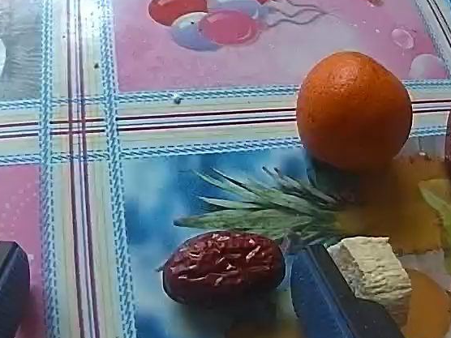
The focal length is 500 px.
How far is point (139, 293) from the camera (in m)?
0.127
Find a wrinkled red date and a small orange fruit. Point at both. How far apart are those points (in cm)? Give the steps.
Wrinkled red date: at (221, 268), depth ≈ 11.7 cm
Small orange fruit: at (351, 107), depth ≈ 12.9 cm
Offset across the image ≈ 5.5 cm
Depth offset = 12.9 - 11.7 = 1.2 cm
Straight-line distance = √(offset across the image² + depth offset²) = √(5.5² + 1.2²) = 5.6 cm
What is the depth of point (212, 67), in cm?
16.5
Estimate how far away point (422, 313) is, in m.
0.127
